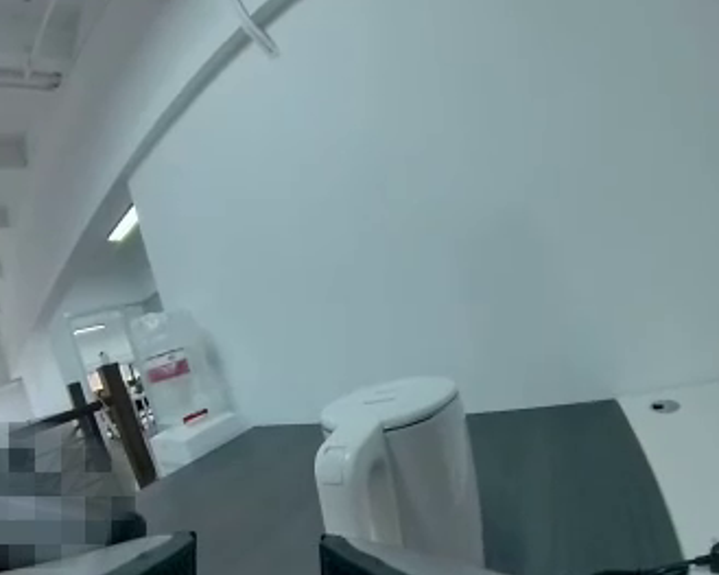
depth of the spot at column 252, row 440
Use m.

Looks like 1.01 m.

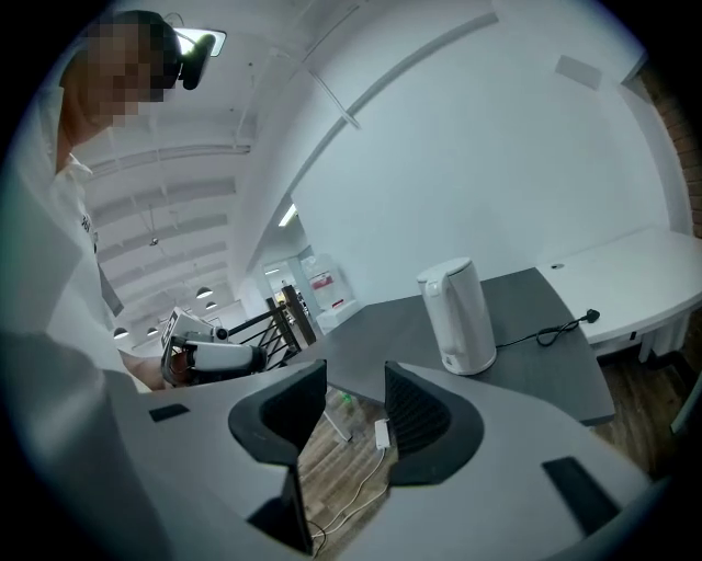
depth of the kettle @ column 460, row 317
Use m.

Looks like 0.30 m.

